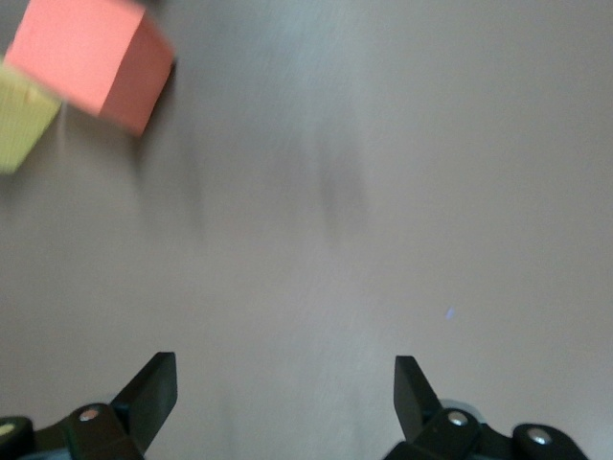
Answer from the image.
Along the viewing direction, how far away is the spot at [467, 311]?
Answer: 0.28 m
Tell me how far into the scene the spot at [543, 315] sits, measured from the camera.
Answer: 0.28 m
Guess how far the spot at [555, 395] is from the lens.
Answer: 0.29 m
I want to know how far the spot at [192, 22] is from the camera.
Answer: 0.27 m
